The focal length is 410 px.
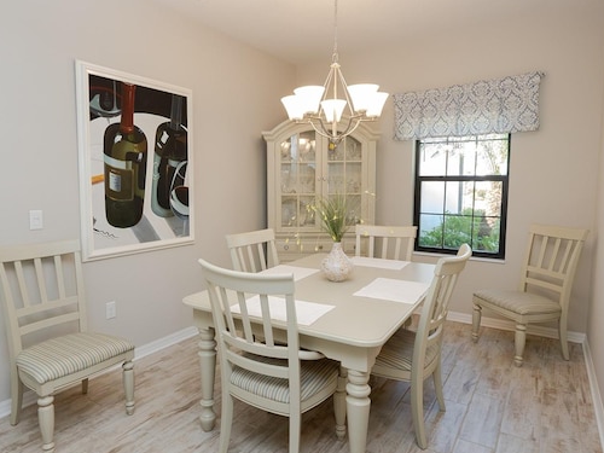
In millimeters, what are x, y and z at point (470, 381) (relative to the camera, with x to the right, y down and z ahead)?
(1117, 1034, 2850)

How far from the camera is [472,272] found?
4.00 m

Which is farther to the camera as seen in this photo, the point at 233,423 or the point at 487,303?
the point at 487,303

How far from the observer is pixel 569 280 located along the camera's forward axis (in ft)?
10.7

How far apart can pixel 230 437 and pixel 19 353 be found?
1188 millimetres

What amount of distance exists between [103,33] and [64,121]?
687 mm

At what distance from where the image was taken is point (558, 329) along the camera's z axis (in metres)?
3.33

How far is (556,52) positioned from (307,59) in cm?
229

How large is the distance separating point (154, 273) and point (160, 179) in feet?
2.43

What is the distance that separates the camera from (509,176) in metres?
3.79

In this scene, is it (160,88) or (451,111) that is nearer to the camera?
(160,88)

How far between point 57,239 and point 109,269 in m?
0.44

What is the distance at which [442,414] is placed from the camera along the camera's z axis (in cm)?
243

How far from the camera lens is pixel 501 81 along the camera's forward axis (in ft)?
11.9

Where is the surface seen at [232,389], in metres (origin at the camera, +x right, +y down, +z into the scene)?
(-0.33, 0.76, 1.89)

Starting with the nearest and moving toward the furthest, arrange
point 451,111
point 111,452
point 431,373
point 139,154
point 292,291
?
point 292,291, point 111,452, point 431,373, point 139,154, point 451,111

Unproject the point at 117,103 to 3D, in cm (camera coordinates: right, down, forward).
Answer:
(-129, -86, 273)

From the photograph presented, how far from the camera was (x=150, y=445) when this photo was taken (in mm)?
2053

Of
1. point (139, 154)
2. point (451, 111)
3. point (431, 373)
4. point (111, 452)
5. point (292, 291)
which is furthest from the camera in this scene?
point (451, 111)

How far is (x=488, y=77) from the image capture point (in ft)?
12.4

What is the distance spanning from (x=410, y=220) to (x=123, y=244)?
2741 mm

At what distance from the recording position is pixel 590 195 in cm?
350

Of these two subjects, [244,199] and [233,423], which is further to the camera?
[244,199]
